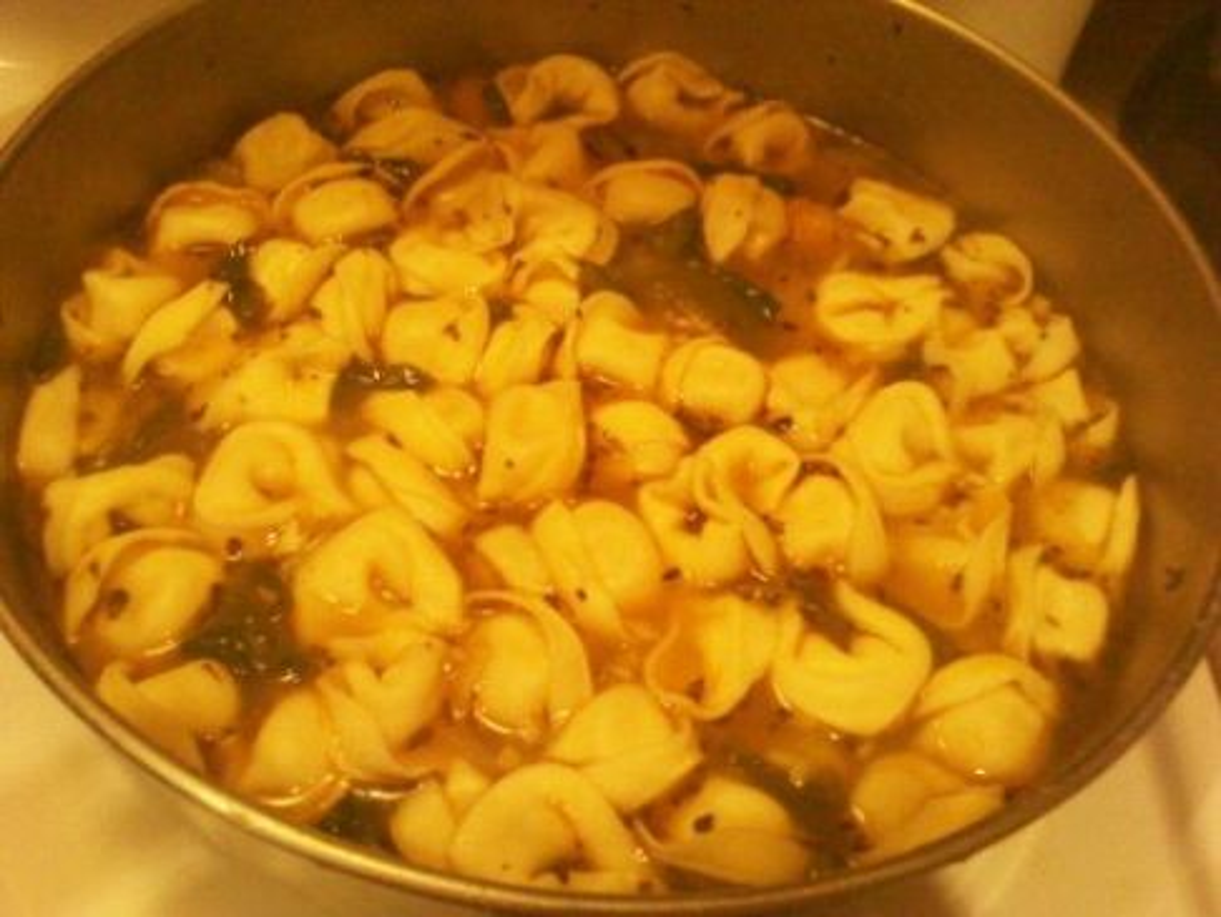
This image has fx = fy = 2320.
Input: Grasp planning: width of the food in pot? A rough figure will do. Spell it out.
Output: Twenty-three centimetres.
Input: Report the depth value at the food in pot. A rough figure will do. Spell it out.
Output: Forty-eight centimetres.
